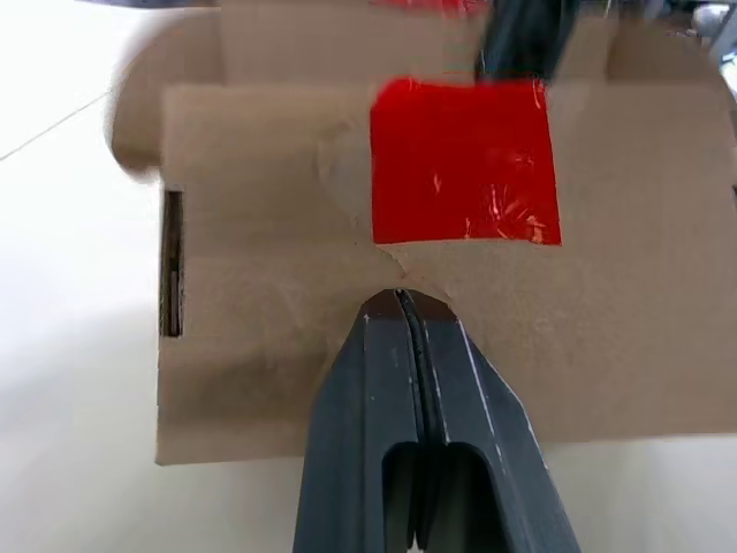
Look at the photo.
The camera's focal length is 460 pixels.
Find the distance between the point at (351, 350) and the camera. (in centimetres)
7.3 cm
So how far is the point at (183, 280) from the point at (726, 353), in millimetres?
122 mm
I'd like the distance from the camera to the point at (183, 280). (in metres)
0.099 m
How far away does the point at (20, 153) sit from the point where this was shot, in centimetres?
29.3 cm
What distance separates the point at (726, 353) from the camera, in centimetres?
10.1 cm
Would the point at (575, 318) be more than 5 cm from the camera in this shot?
yes
